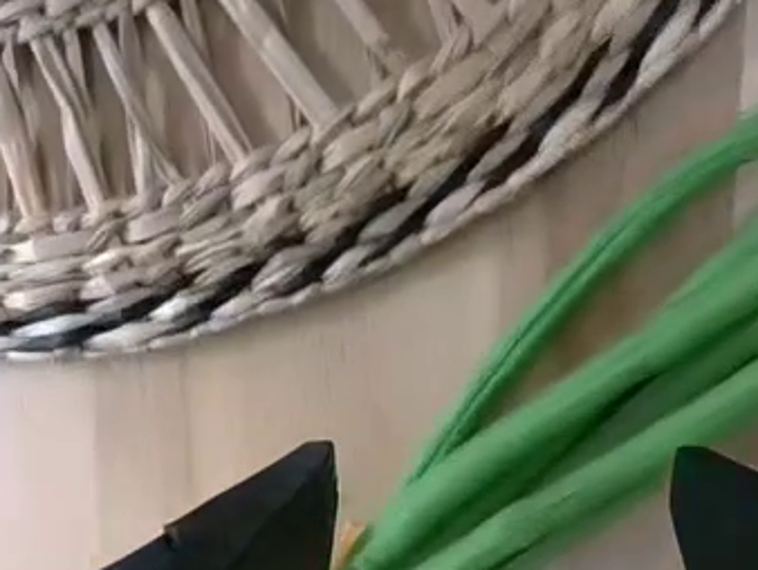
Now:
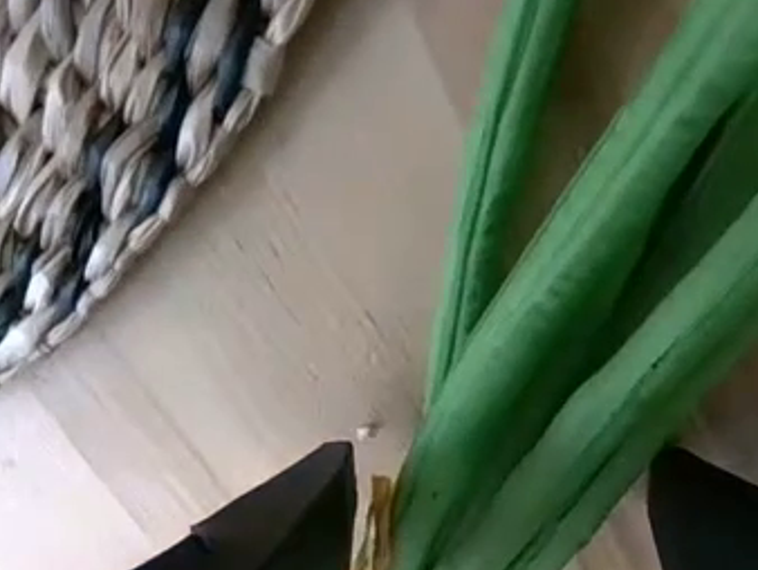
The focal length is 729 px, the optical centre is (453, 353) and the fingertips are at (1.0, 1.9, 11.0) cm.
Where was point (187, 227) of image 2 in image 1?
[293, 316]
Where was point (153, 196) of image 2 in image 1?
[291, 287]
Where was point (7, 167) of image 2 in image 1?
[207, 229]
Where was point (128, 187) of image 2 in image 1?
[282, 276]
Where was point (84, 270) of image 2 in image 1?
[213, 310]
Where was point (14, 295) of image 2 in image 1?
[151, 304]
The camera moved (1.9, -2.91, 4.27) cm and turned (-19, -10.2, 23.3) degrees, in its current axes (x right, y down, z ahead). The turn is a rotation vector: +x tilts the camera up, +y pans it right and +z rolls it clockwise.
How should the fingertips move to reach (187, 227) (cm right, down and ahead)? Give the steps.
Match in image 1: (293, 316)
Lens distortion: small
Without the rotation = (293, 316) rotated by (19, 10.2, -23.3) degrees = (366, 115)
Shift in x = 366 - 187 = 179 px
Pixels from centre = 366 - 453 = -87 px
Depth = (focal length × move right - pixels from centre × move ahead) / shift = (729 × 1.9 - (-87) × 4.27) / 179 = (1385.1 - (-371.49)) / 179 = 1756.59 / 179 = 9.8 cm
Right of the camera = (x - centre x) × depth / focal length = (187 - 453) × 9.8 / 729 = -3.6 cm
Down from the camera = (y - centre y) × depth / focal length = (227 - 353) × 9.8 / 729 = -1.7 cm
From the fingertips = (right, down, depth) - fingertips = (-3.6, -1.7, 9.8) - (1.0, 1.9, 11.0) = (-4.6, -3.6, -1.2) cm
Is that point where the fingertips would close? no
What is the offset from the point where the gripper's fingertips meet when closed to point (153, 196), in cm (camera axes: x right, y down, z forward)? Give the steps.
Match in image 1: (291, 287)
Lens distortion: small
Without the rotation = (291, 287) rotated by (19, 10.2, -23.3) degrees = (350, 87)
Shift in x = 350 - 153 = 197 px
Pixels from centre = 350 - 453 = -103 px
Depth = (focal length × move right - pixels from centre × move ahead) / shift = (729 × 1.9 - (-103) × 4.27) / 197 = (1385.1 - (-439.81)) / 197 = 1824.91 / 197 = 9.3 cm
Right of the camera = (x - centre x) × depth / focal length = (153 - 453) × 9.3 / 729 = -3.8 cm
Down from the camera = (y - centre y) × depth / focal length = (196 - 353) × 9.3 / 729 = -2.0 cm
From the fingertips = (right, down, depth) - fingertips = (-3.8, -2.0, 9.3) - (1.0, 1.9, 11.0) = (-4.8, -3.9, -1.7) cm
Is that point where the fingertips would close? no
